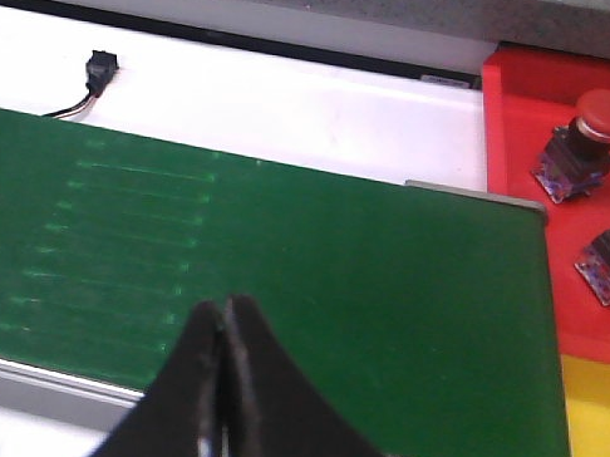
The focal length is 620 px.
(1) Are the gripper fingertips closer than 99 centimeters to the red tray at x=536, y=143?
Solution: yes
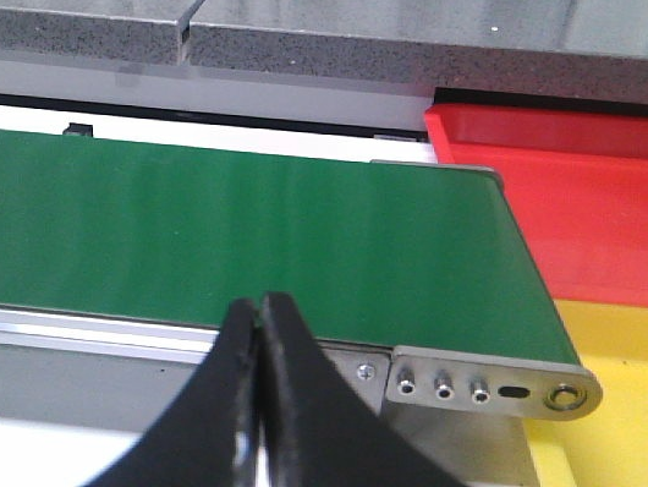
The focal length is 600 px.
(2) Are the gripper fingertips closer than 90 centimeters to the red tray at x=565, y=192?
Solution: yes
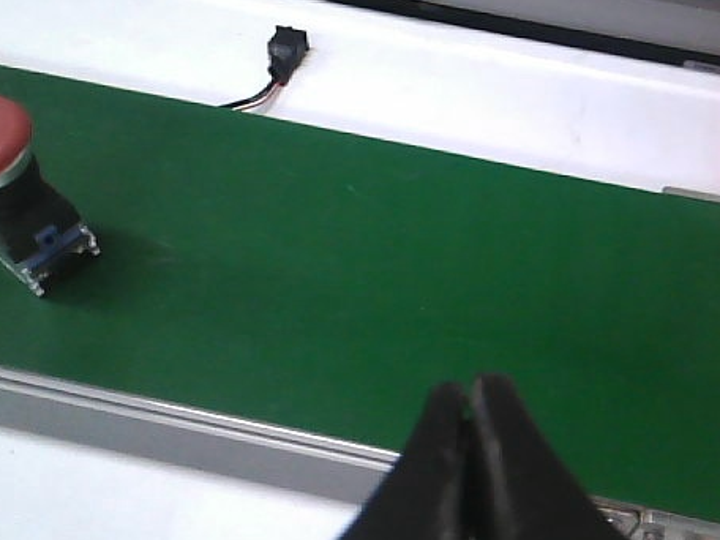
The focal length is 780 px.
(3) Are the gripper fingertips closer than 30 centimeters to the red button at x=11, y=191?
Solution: yes
